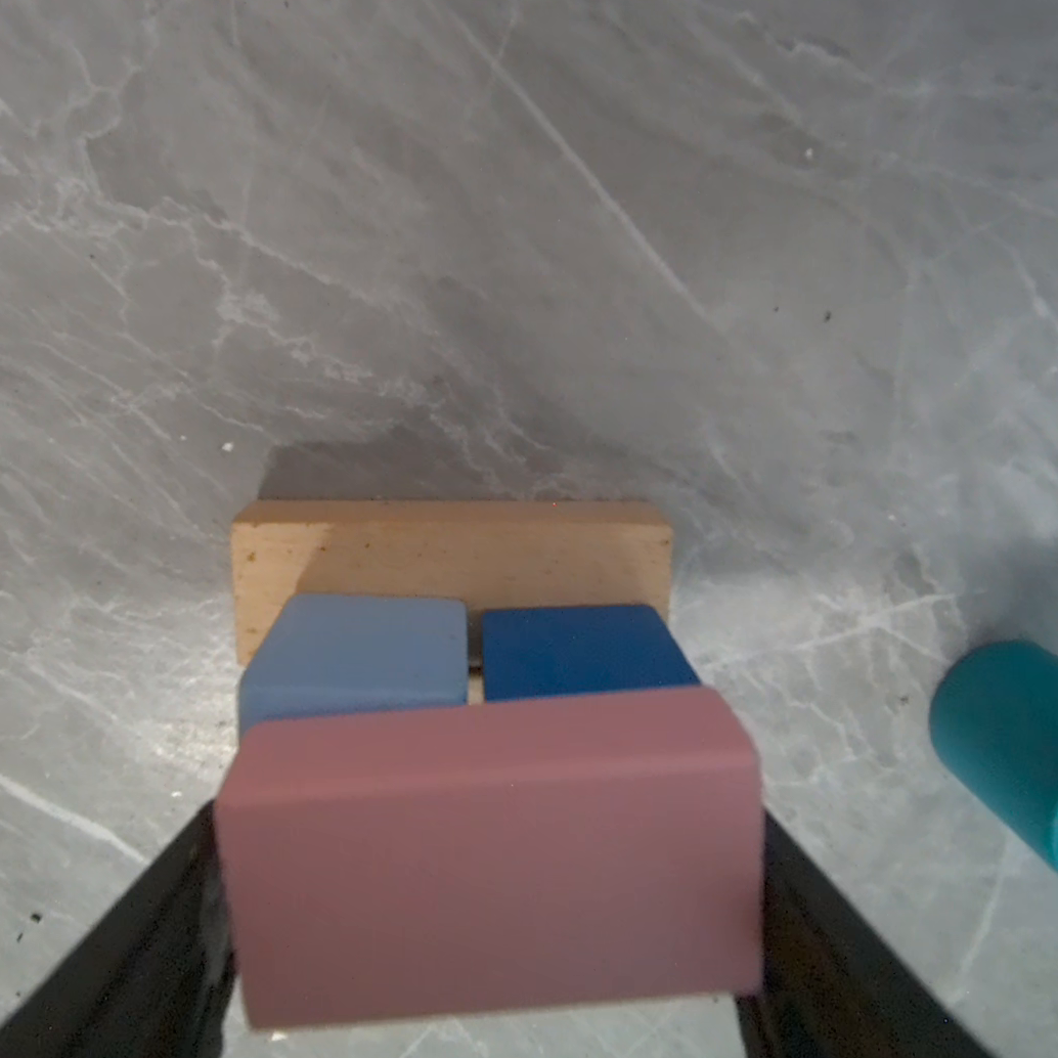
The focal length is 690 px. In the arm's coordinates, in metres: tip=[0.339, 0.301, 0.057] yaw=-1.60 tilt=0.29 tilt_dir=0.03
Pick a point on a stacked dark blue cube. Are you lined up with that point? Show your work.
Stacked dark blue cube: pixel (583, 647)
Where the gripper would land: (473, 834)
Offset right in the image ≈ 0.017 m
Offset up in the image ≈ 0.019 m
Image right, in the arm's axes = (cos(yaw), sin(yaw)) = (cos(-1.60), sin(-1.60)) = (-0.029, -1.000)
Image up, in the arm's axes = (-sin(yaw), cos(yaw)) = (1.000, -0.029)
Move = offset right × image right + offset up × image up = 0.017 × (-0.029, -1.000) + 0.019 × (1.000, -0.029) = (0.019, -0.018) m
New position = tip + move = (0.339, 0.301) + (0.019, -0.018) = (0.358, 0.283) m
Length of the move = √(0.019² + (-0.018)²) = 0.026 m
Lined up (within 0.02 m)? 0.026 ≥ 0.02, so no
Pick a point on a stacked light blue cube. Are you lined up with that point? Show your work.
Stacked light blue cube: pixel (356, 655)
Where the gripper would land: (473, 834)
Offset right in the image ≈ -0.017 m
Offset up in the image ≈ 0.022 m
Image right, in the arm's axes = (cos(yaw), sin(yaw)) = (cos(-1.60), sin(-1.60)) = (-0.029, -1.000)
Image up, in the arm's axes = (-sin(yaw), cos(yaw)) = (1.000, -0.029)
Move = offset right × image right + offset up × image up = -0.017 × (-0.029, -1.000) + 0.022 × (1.000, -0.029) = (0.022, 0.016) m
New position = tip + move = (0.339, 0.301) + (0.022, 0.016) = (0.361, 0.317) m
Length of the move = √(0.022² + 0.016²) = 0.027 m
Lined up (within 0.02 m)? 0.027 ≥ 0.02, so no
